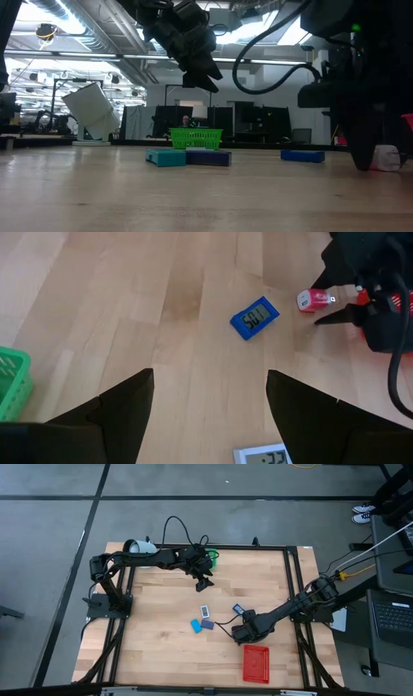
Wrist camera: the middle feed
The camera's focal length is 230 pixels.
Prompt: Does the end effector have to travel left to line up with the green tray @ (2,375)?
Response: Yes.

Prompt: Can you tell how far the green tray @ (2,375) is from the camera?
Response: Approximately 21.1 cm.

